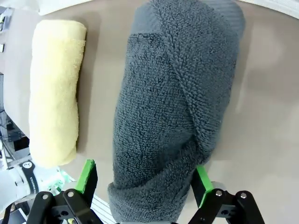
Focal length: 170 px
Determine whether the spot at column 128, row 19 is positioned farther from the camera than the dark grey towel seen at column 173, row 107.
yes
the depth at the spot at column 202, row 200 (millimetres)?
It's about 94 millimetres away.
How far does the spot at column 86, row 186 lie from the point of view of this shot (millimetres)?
Somewhere near 100 millimetres.
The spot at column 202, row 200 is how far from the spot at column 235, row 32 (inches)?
The distance is about 4 inches.
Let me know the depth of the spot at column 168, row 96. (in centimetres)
The spot at column 168, row 96 sits about 10 centimetres away.
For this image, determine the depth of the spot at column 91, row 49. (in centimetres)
It's about 22 centimetres away.
